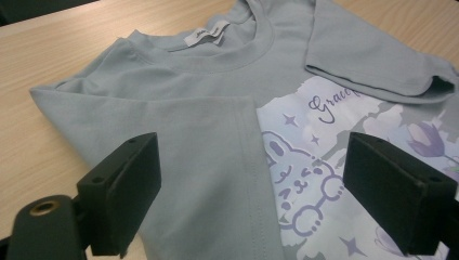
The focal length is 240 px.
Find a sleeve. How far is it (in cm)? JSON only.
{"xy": [356, 56], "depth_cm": 24.5}
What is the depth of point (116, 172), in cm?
6.8
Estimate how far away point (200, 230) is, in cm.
13.6
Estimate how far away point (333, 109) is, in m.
0.205
